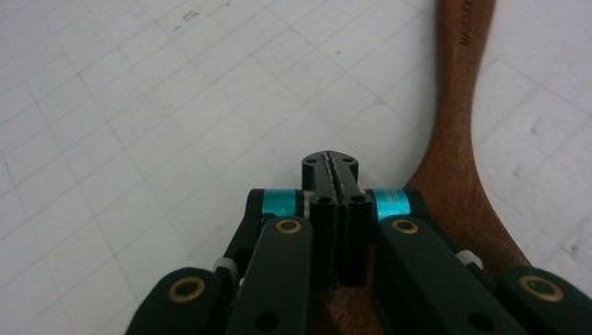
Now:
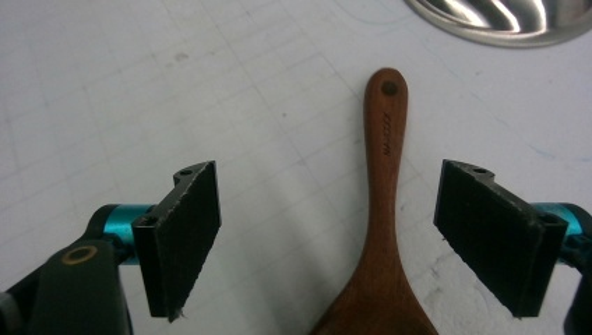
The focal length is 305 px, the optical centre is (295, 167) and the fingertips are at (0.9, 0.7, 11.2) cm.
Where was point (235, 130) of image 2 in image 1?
[280, 81]
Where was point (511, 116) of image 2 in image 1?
out of view
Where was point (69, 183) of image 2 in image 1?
[81, 190]
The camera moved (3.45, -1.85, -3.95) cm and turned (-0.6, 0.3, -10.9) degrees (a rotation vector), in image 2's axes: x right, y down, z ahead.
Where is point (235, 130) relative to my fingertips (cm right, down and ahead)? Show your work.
In image 1: (280, 81)
Lens distortion: small
Corrected for the turn = (280, 81) rotated by (0.6, -0.3, 10.9) degrees = (295, 76)
Parallax in x = 295 − 235 = 60 px
Pixels from centre = 295 − 295 = 0 px
Depth = (focal length × move right − pixels from centre × move ahead) / parallax = (305 × 3.45 − 0 × (-3.95)) / 60 = (1052.25 − 0) / 60 = 1052.25 / 60 = 17.5 cm
Right of the camera = (x − centre x) × depth / focal length = (235 − 295) × 17.5 / 305 = -3.4 cm
Down from the camera = (y − centre y) × depth / focal length = (130 − 167) × 17.5 / 305 = -2.1 cm
Offset = (right, down, depth) − fingertips = (-3.4, -2.1, 17.5) − (0.9, 0.7, 11.2) = (-4.3, -2.8, 6.3) cm
Between the fingers? no
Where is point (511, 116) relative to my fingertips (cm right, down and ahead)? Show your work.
In image 1: out of view, so can't triangulate
Estimated depth ≈ 16.6 cm
Right of the camera = (x − centre x) × depth / focal length = (511 − 295) × 16.6 / 305 = 11.8 cm
Down from the camera = (y − centre y) × depth / focal length = (116 − 167) × 16.6 / 305 = -2.8 cm
Offset = (right, down, depth) − fingertips = (11.8, -2.8, 16.6) − (0.9, 0.7, 11.2) = (10.9, -3.5, 5.4) cm
Between the fingers? no
